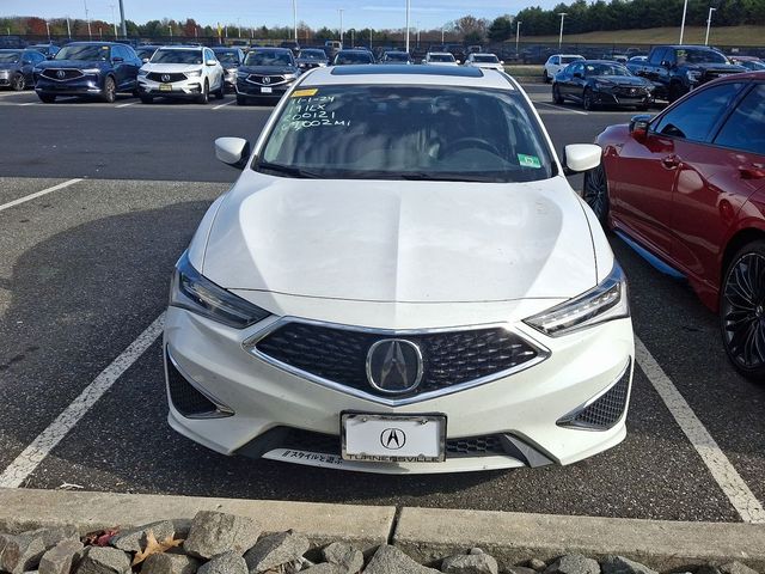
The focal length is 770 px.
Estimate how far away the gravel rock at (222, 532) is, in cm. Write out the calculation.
Opposite edges: (187, 535), (260, 535)
Physical size ≈ 25.5 cm
Size in pixels = 260 - 187 = 73 px
Distance = focal length * physical size / size in pixels = 770 * 25.5 / 73 = 269.0 cm
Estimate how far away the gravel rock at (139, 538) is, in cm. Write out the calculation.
Opposite edges: (112, 545), (175, 529)
Physical size ≈ 23.0 cm
Size in pixels = sqrt((175 - 112)^2 + (545 - 529)^2) = 65 px
Distance = focal length * physical size / size in pixels = 770 * 23.0 / 65 = 272.5 cm
